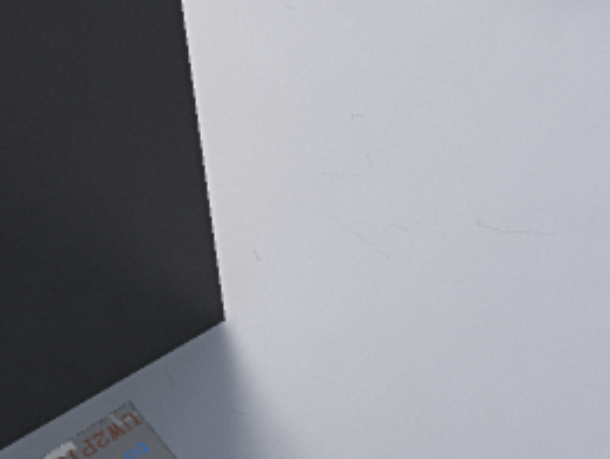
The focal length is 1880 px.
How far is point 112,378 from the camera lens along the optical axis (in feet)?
1.869

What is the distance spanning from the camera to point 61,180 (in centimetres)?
49.0

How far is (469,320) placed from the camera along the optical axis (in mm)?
581

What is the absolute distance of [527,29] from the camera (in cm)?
65.2
